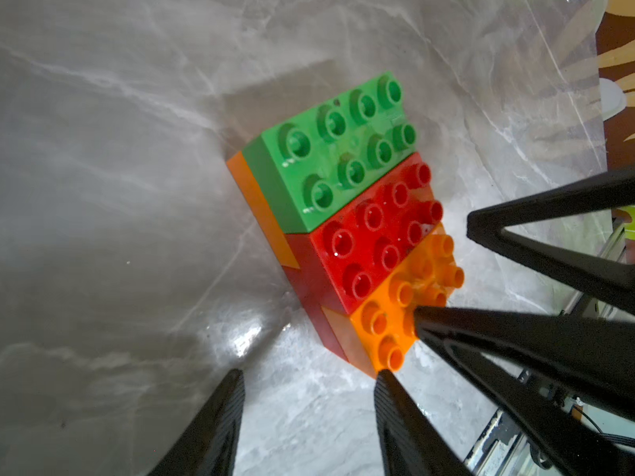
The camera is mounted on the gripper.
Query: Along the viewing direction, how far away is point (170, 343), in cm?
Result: Seen from the camera, point (170, 343) lies at a depth of 9.8 centimetres.
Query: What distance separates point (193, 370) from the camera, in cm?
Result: The range from the camera to point (193, 370) is 10.3 centimetres.
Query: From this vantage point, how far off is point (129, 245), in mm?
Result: From the viewpoint of this photo, point (129, 245) is 91 millimetres away.
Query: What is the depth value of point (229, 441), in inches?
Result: Point (229, 441) is at a depth of 3.2 inches.
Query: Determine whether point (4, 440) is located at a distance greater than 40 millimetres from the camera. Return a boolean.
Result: true
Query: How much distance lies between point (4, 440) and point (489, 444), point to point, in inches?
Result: A string stretched from point (4, 440) to point (489, 444) would measure 11.7 inches.
